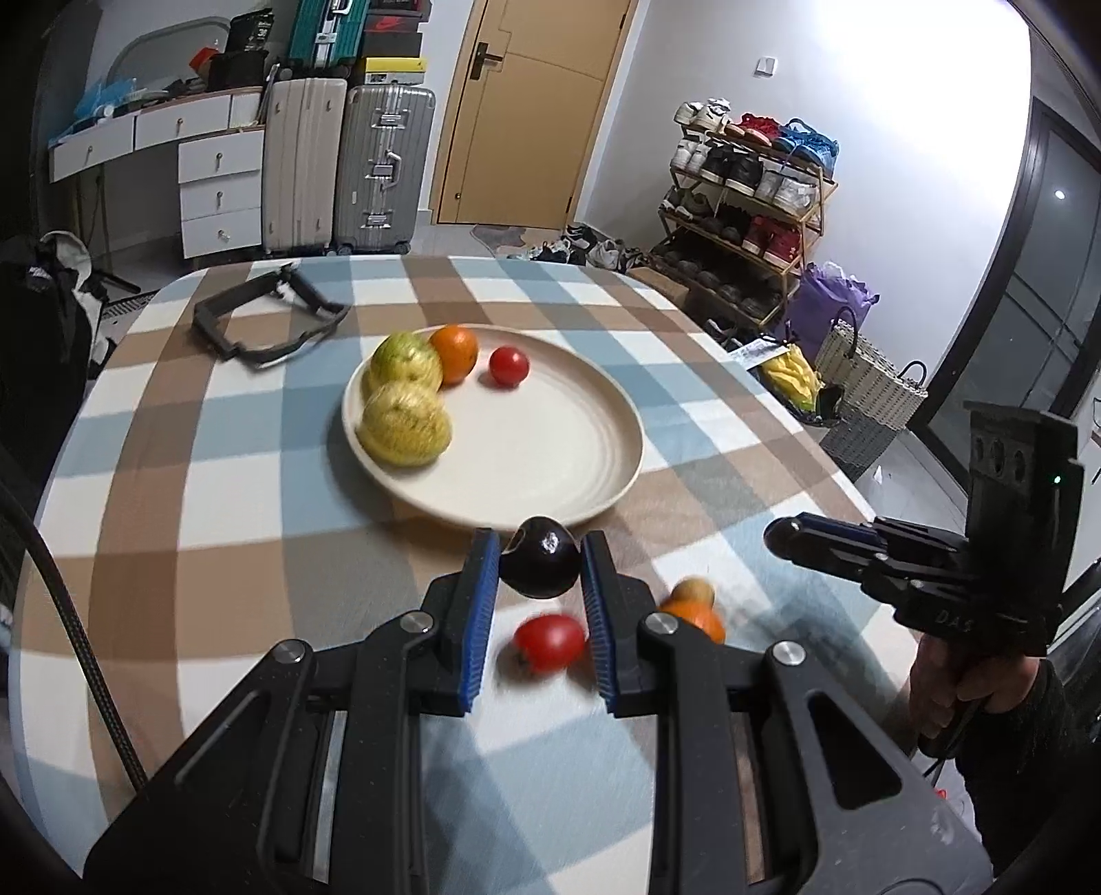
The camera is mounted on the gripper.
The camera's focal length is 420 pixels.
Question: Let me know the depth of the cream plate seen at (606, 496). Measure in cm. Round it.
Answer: 25 centimetres.

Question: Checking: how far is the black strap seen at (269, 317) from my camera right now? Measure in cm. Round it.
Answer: 33 centimetres.

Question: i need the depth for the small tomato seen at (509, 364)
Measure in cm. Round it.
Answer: 31 centimetres.

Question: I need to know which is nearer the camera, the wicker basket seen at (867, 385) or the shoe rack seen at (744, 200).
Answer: The wicker basket.

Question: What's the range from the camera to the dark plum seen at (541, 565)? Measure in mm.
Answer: 122 millimetres.

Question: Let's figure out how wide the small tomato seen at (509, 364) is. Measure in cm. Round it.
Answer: 3 centimetres.

